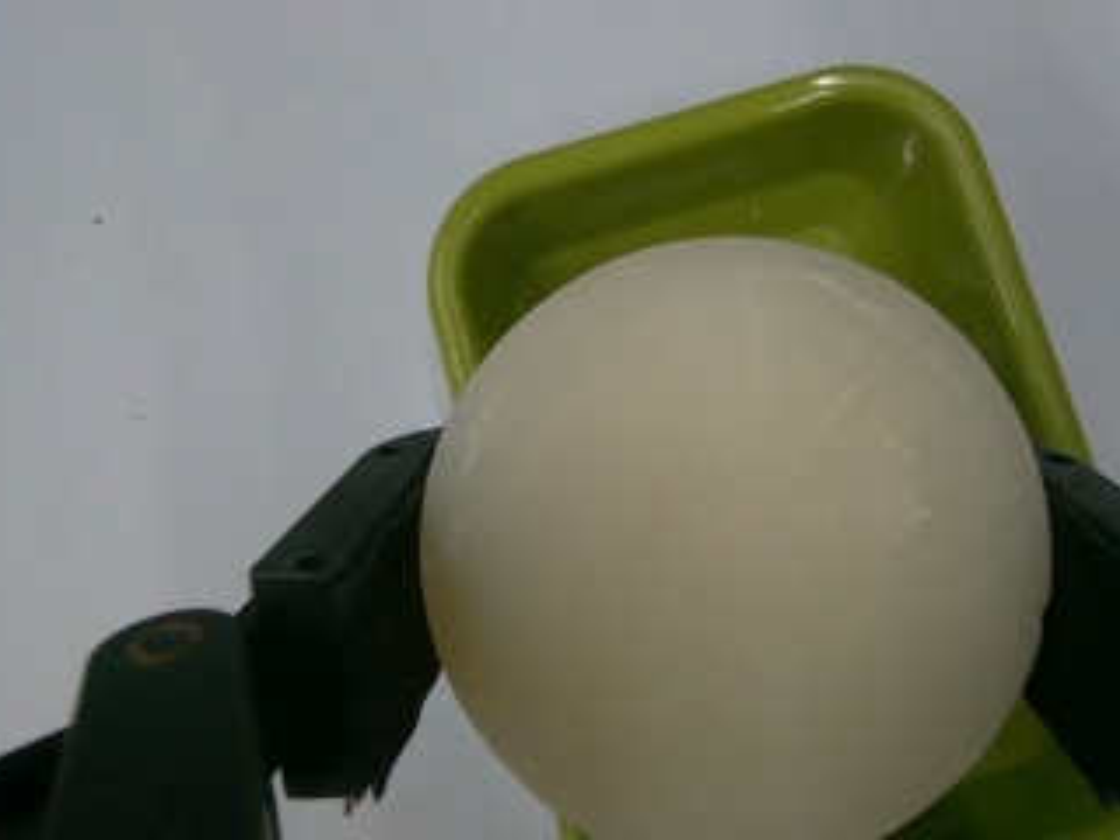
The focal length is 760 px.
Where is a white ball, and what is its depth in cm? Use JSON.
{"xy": [736, 537], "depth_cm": 7.2}
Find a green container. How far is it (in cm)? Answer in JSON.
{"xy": [831, 162], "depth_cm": 13.6}
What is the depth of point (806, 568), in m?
0.072
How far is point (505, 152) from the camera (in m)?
0.163
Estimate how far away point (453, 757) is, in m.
0.149
